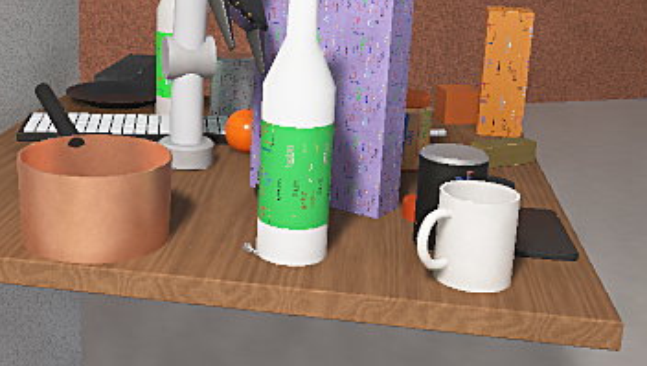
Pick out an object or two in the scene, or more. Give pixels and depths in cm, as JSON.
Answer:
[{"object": "mug", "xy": [473, 236], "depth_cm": 94.5}, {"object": "pot", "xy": [92, 205], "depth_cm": 93.6}, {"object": "bottle", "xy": [296, 138], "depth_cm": 95.1}, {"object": "plate", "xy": [114, 94], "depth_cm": 170.3}]

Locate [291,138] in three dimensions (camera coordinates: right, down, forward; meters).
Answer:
(-0.033, -0.045, 0.951)

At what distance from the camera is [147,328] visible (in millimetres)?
2552

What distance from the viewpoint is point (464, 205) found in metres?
0.940

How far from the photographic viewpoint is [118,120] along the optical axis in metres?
1.468

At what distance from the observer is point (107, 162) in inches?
43.00

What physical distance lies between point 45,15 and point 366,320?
2.985ft

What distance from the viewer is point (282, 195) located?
971mm

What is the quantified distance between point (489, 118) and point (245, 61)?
0.411 m

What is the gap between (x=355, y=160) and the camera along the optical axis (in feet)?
3.756

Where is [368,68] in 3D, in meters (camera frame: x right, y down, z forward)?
(0.053, -0.134, 1.106)

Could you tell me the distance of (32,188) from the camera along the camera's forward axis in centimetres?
94.8

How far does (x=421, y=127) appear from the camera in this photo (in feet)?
4.346

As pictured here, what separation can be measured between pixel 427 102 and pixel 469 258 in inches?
16.40
